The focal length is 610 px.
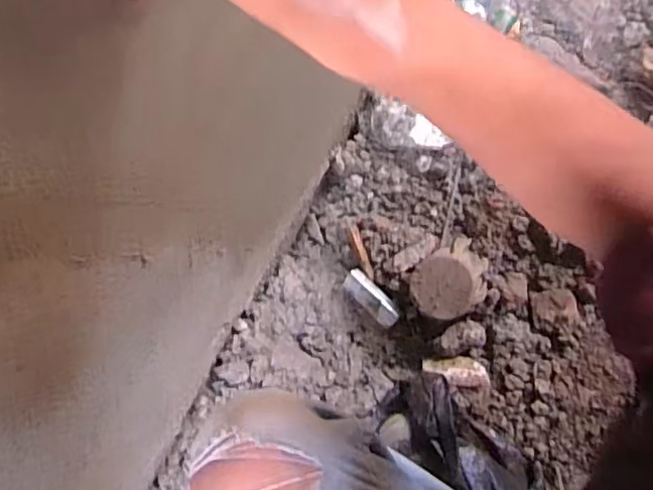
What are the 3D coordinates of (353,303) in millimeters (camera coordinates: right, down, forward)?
(36, 80, 828)

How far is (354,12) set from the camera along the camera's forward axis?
0.782 ft

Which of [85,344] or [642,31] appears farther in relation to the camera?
[642,31]

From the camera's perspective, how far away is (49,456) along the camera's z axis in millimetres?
499

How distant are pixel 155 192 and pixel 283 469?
0.210 m

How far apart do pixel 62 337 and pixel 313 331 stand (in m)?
0.441

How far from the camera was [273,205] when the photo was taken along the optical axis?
25.78 inches

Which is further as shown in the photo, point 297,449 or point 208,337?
point 208,337

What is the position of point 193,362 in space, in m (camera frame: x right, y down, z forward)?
(-0.147, 0.131, 0.694)

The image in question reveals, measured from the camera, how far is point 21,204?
31.5 cm

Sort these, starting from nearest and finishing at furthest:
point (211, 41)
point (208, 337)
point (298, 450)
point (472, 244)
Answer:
point (211, 41)
point (298, 450)
point (208, 337)
point (472, 244)

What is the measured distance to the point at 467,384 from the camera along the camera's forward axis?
0.753m

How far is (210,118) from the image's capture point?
0.443 meters

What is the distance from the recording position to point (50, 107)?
295 mm

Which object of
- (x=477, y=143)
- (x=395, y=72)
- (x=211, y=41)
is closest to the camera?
(x=395, y=72)

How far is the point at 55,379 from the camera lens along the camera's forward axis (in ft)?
1.442

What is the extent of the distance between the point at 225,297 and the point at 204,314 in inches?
1.41

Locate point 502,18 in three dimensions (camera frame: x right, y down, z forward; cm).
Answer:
(21.9, -28.2, 75.8)

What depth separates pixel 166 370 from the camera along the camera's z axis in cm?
63.1

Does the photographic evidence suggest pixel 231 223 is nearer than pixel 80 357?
No

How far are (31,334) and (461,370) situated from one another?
52.3 centimetres

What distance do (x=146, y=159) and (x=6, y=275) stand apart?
0.108 metres

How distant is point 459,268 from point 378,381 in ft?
0.623
